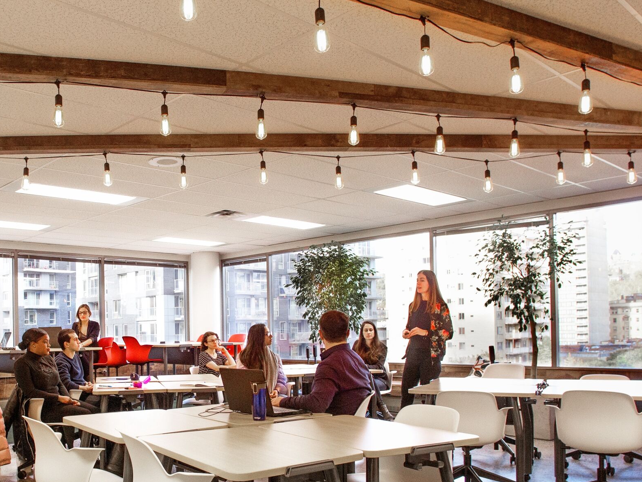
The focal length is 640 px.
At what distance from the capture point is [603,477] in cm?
497

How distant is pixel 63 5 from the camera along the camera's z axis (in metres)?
3.13

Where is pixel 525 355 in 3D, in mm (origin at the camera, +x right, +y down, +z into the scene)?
(2684, 1621, 9257)

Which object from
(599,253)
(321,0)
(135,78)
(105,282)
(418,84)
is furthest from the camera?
(105,282)

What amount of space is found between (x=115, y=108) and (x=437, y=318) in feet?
12.3

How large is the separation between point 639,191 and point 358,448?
6.87m

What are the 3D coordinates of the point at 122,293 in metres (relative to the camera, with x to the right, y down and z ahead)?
(-4.26, 1.12, 13.00)

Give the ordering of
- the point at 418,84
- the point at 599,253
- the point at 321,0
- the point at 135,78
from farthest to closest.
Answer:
the point at 599,253
the point at 418,84
the point at 135,78
the point at 321,0

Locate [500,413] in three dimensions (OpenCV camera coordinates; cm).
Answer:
(136, 139, 525)

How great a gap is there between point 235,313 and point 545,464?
312 inches

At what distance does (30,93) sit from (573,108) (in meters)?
4.06

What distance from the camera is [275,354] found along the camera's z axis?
5.29 metres

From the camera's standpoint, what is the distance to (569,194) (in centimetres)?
910

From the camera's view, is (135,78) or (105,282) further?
(105,282)

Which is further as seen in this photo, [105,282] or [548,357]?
[105,282]

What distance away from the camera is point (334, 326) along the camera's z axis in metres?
4.26

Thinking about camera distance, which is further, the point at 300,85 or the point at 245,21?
the point at 300,85

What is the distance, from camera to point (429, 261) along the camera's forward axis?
1061cm

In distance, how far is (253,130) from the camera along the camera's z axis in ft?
18.5

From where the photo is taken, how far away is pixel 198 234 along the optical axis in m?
10.9

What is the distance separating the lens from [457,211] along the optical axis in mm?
9946

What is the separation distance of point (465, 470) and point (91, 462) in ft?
10.9

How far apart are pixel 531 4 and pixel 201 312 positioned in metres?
11.0
